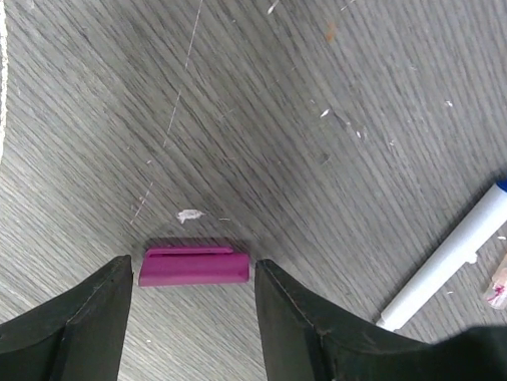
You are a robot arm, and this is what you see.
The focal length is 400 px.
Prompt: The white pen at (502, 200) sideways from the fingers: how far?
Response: From here, 4.0 inches to the right.

